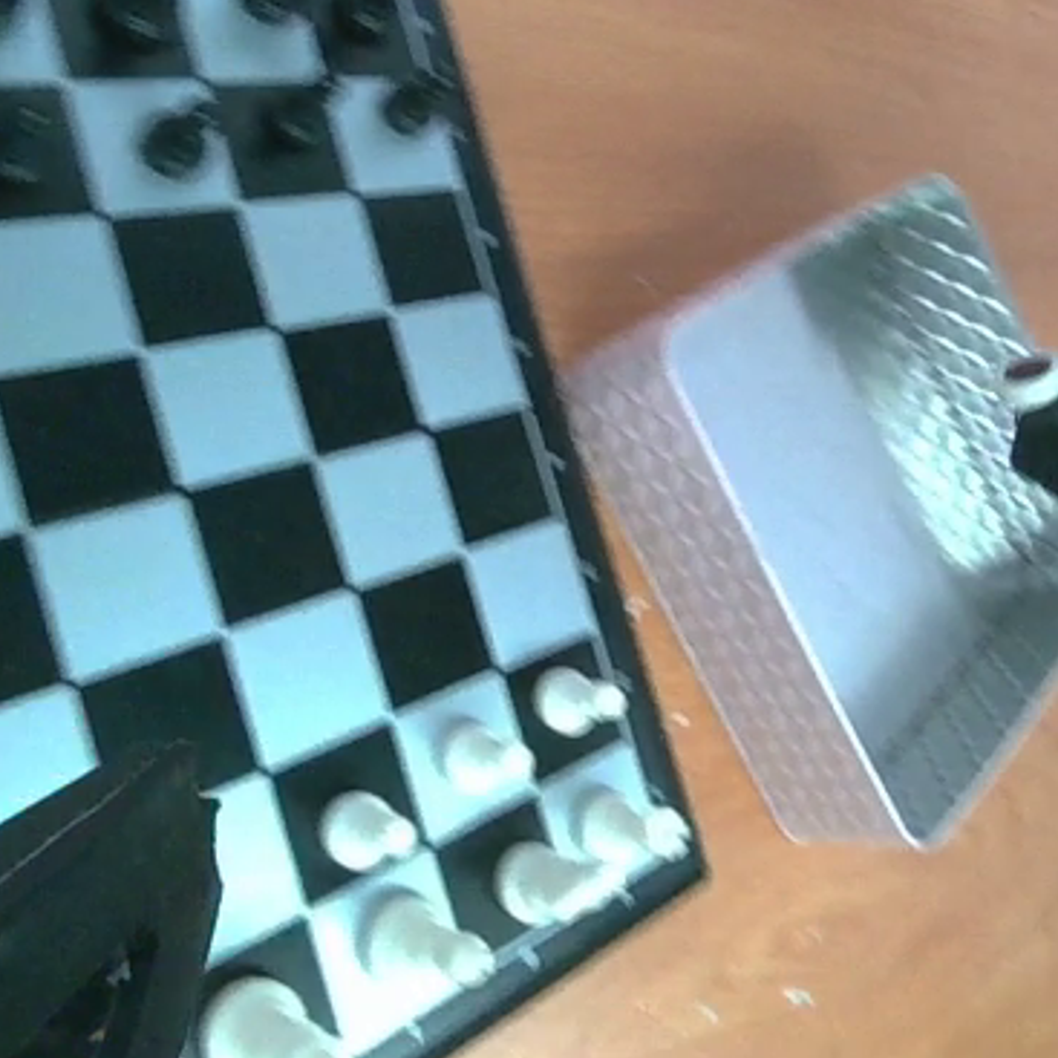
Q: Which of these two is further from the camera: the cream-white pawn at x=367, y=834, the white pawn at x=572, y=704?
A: white pawn
